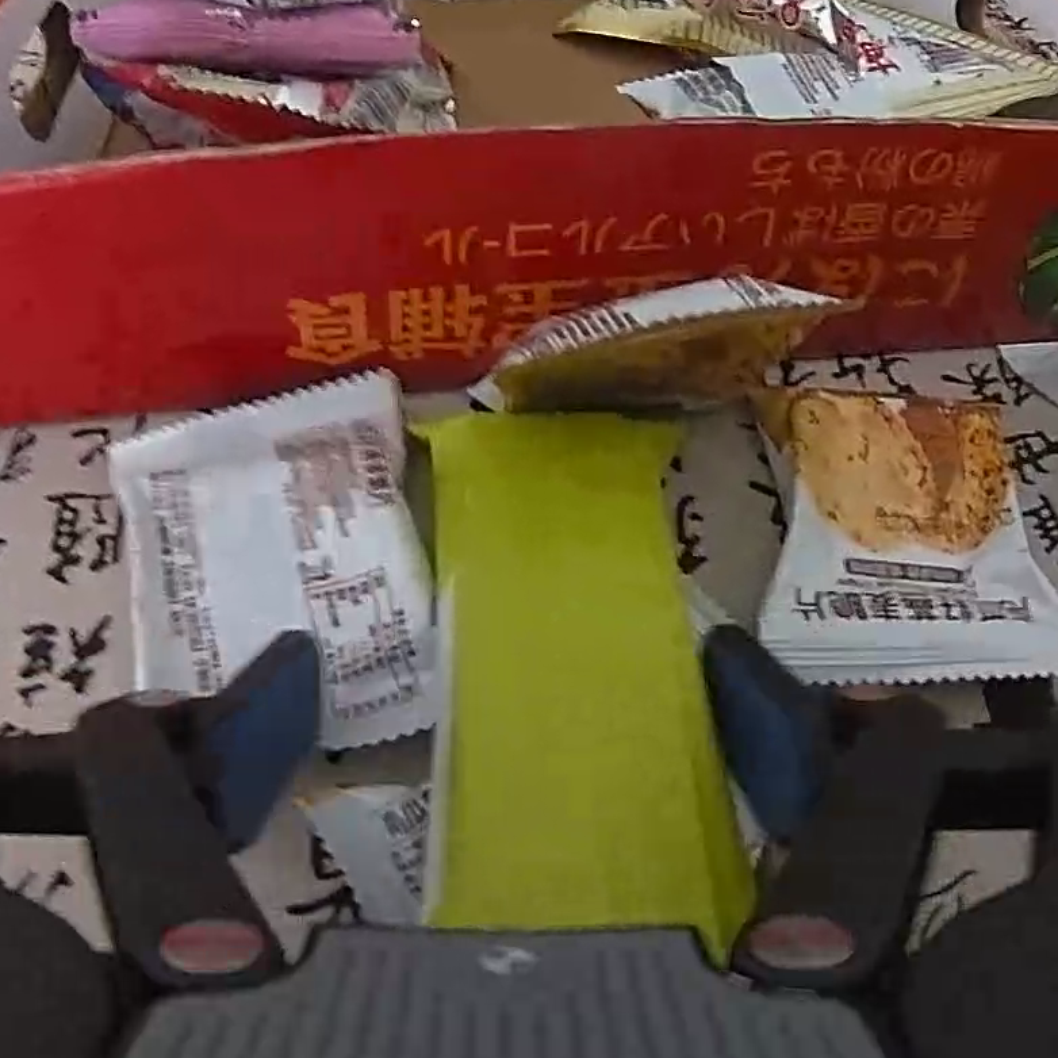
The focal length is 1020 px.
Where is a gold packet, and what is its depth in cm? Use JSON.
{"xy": [654, 352], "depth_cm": 17.5}
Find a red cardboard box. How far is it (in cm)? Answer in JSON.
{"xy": [532, 257], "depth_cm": 19.7}
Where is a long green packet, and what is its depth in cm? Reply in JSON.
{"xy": [566, 609], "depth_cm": 14.5}
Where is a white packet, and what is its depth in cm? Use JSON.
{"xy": [275, 541], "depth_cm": 18.3}
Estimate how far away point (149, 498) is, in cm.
18.8
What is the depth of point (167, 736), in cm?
9.3
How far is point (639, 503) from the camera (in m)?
0.167
